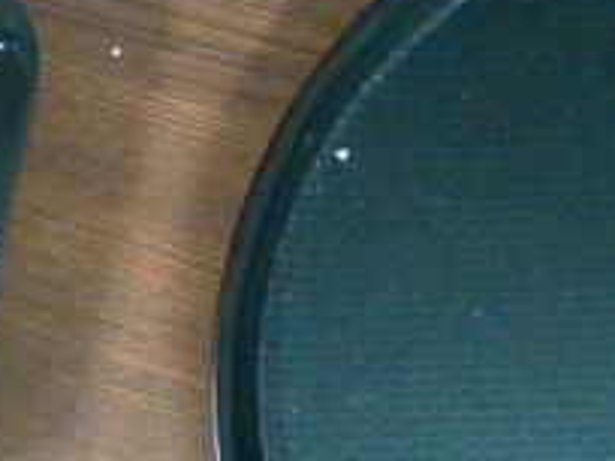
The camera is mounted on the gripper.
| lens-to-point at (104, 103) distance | 34.8 cm |
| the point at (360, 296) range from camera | 35.1 cm |
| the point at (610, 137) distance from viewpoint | 36.0 cm |
